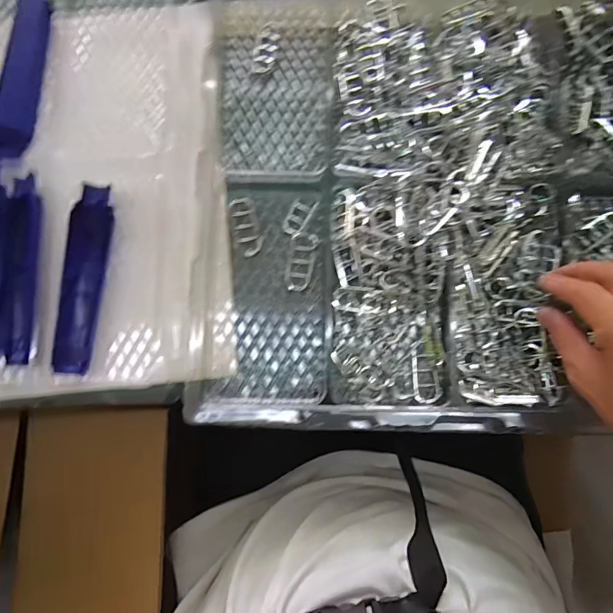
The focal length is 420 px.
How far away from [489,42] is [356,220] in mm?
228

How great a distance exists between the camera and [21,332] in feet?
1.186

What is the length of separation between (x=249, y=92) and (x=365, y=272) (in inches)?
8.40

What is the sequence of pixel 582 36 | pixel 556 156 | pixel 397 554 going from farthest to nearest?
pixel 582 36 → pixel 556 156 → pixel 397 554

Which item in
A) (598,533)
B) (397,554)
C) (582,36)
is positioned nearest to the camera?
(397,554)

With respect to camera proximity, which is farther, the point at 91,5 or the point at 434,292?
the point at 91,5

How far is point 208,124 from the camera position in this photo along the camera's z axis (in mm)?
394

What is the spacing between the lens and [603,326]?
27.5 cm

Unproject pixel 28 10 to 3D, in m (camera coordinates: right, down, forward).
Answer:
(-0.272, -0.290, 0.412)

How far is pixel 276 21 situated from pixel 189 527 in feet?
1.770

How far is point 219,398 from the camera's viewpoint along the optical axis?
350 mm

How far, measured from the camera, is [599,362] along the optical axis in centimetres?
28.3

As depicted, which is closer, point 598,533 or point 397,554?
point 397,554

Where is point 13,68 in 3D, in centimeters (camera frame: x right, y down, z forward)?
(-28.4, -23.1, 41.0)

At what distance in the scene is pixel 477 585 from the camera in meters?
0.325

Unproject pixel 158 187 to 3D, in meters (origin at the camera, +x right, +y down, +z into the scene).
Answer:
(-0.132, -0.106, 0.377)

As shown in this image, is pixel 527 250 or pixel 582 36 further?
pixel 582 36

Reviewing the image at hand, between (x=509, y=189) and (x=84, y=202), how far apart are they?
376mm

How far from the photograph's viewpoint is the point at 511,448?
50.0 centimetres

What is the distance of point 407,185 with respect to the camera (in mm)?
364

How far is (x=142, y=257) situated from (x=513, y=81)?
0.382 metres

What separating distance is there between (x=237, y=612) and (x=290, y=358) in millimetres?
212

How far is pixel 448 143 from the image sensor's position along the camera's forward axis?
0.374m
